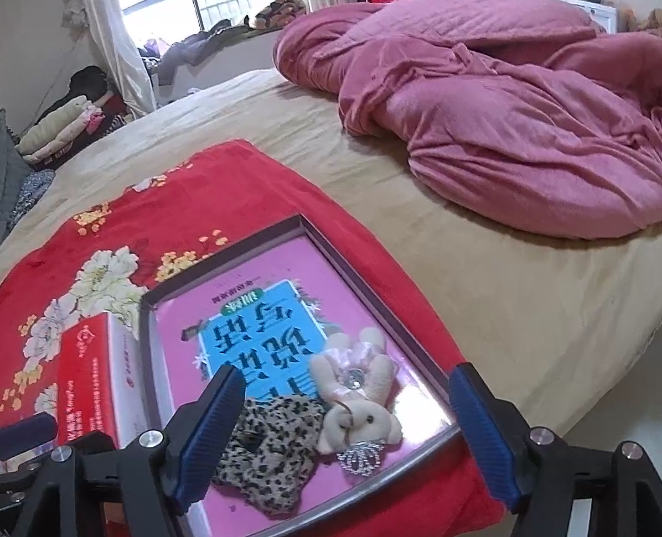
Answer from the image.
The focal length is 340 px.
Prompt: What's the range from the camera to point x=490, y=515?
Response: 18.9cm.

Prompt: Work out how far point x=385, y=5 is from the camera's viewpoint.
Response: 89.4cm.

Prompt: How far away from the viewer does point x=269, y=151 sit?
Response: 67.4cm.

